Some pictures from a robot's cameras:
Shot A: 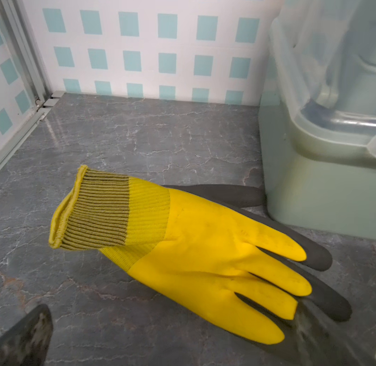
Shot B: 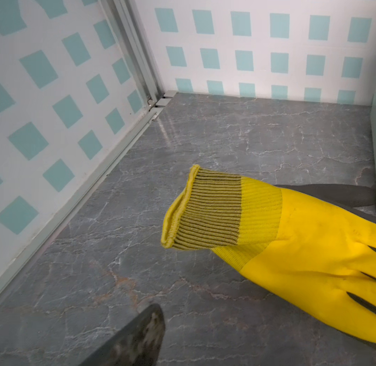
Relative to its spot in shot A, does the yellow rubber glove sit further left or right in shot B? Right
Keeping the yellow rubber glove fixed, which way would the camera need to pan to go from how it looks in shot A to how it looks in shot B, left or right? Left
